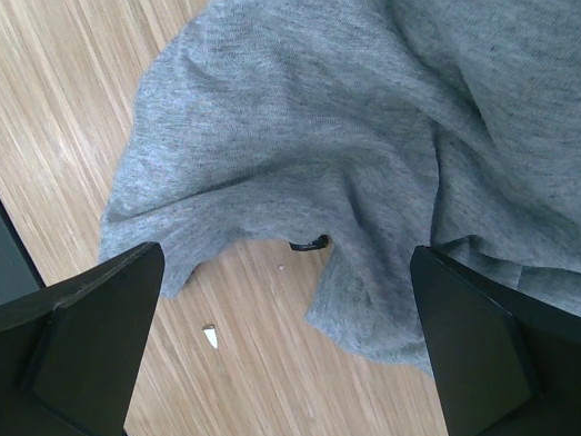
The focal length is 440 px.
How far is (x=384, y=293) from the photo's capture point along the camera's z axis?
153 millimetres

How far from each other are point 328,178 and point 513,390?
9.6cm

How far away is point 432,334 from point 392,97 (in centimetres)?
7.9

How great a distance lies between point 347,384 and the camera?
0.23m

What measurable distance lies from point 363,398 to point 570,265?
0.12 m

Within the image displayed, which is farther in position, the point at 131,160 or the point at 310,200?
the point at 131,160

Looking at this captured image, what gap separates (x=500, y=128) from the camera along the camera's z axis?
12.5cm

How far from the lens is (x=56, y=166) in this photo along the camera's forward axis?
8.65 inches

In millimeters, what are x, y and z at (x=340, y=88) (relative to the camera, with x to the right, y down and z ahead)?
(18, -46, 154)

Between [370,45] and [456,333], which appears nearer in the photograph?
[456,333]

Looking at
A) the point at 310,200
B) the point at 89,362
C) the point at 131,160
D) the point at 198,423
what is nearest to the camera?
the point at 89,362

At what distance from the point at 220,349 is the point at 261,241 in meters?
0.07

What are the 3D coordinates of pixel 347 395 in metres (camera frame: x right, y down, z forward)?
(0.029, 0.092, 0.228)

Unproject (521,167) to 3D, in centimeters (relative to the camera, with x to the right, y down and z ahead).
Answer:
(7.1, -1.5, 13.2)

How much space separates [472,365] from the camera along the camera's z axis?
0.10m

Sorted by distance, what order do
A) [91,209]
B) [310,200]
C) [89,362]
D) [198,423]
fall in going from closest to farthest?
[89,362], [310,200], [91,209], [198,423]

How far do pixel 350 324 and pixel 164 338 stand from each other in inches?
4.66

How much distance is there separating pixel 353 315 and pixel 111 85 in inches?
5.75

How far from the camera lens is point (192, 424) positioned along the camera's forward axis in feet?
0.88

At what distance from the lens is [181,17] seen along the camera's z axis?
17.4 cm

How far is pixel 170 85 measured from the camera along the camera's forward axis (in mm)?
165

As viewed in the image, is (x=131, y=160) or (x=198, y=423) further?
(x=198, y=423)

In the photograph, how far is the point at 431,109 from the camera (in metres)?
0.14
